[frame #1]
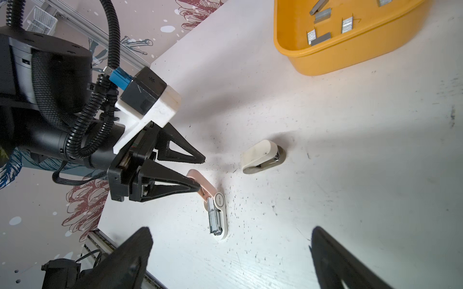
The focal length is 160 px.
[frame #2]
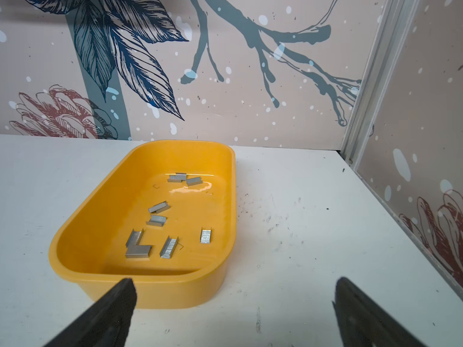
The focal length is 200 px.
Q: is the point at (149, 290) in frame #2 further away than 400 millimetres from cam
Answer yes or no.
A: No.
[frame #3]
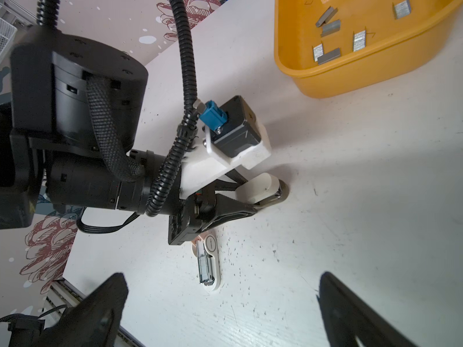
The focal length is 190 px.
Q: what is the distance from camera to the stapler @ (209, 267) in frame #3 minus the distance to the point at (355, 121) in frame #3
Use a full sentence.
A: The stapler @ (209, 267) in frame #3 sits deeper in the scene than the point at (355, 121) in frame #3, by 36 millimetres.
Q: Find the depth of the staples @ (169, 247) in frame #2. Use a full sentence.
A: From the look of it, the staples @ (169, 247) in frame #2 is 249 millimetres from the camera.
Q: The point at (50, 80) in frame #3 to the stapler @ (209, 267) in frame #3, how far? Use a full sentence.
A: Taking depth into account, the point at (50, 80) in frame #3 and the stapler @ (209, 267) in frame #3 are 242 millimetres apart.
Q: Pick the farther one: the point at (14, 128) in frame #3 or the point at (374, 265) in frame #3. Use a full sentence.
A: Measured from the camera, the farther of the point at (14, 128) in frame #3 and the point at (374, 265) in frame #3 is the point at (374, 265) in frame #3.
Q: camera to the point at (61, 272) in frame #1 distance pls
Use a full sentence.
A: Along the camera's viewing axis, the point at (61, 272) in frame #1 is 337 millimetres out.
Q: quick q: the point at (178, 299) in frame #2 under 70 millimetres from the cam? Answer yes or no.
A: No.
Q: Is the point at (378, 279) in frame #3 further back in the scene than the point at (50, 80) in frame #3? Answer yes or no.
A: Yes.
